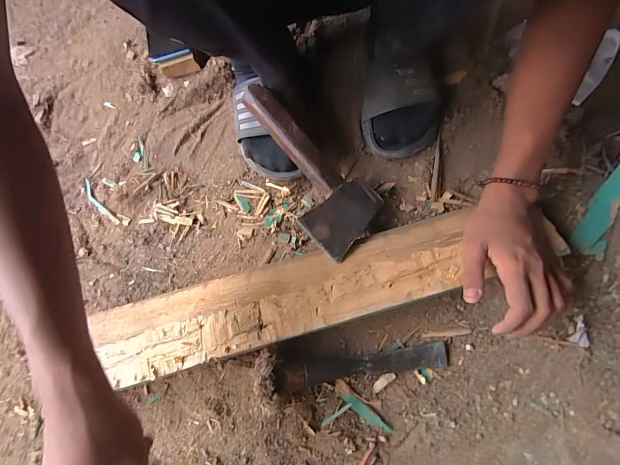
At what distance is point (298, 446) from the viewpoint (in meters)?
0.35

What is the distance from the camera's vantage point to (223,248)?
441mm

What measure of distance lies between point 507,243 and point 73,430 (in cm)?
38.5

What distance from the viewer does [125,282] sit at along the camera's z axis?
1.424 feet

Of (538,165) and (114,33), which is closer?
(538,165)

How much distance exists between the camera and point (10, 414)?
0.38m

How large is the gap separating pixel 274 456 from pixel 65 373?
23.1 cm

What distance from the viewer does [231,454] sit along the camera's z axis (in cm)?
35.4

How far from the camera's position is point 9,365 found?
1.313ft

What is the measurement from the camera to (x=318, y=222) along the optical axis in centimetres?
39.1

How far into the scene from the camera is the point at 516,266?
310mm

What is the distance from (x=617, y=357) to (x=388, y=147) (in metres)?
0.36

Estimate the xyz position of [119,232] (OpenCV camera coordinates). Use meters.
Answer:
(-0.267, 0.000, 0.459)

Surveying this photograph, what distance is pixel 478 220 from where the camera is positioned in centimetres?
34.2

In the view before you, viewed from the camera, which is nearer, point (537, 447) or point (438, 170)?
point (537, 447)

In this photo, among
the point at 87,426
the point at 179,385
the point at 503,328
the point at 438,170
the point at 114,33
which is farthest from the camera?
the point at 114,33

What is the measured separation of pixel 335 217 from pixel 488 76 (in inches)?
13.84

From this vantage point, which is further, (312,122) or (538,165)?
(312,122)

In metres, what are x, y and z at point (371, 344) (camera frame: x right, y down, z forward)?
(0.072, 0.131, 0.383)

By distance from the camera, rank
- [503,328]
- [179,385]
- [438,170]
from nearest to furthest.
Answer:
1. [503,328]
2. [179,385]
3. [438,170]

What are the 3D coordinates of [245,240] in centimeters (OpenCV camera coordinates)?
(-8.8, 1.1, 44.2)

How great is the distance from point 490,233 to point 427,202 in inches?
4.93

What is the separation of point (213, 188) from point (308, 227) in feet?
0.59
